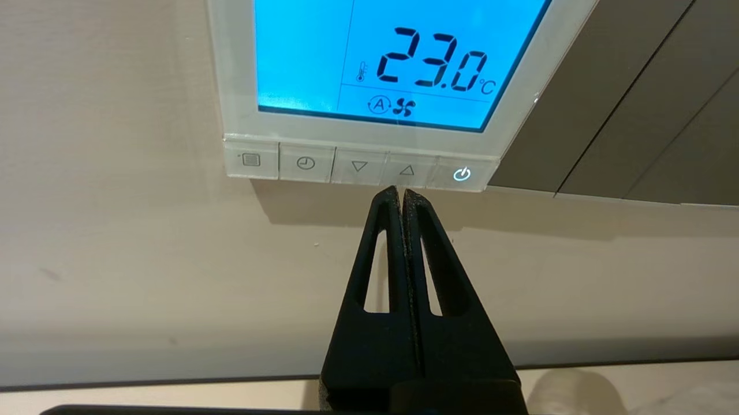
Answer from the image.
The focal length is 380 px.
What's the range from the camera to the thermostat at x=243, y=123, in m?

Estimated at 0.102 meters.

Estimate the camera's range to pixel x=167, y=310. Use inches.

8.4 inches, roughly.

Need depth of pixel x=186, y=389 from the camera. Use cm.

Maybe 23.0 centimeters.

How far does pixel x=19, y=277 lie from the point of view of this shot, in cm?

That's 17.6 centimeters.

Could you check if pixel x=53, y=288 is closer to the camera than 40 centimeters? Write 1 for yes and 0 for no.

1

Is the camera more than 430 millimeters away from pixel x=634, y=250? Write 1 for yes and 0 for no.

0

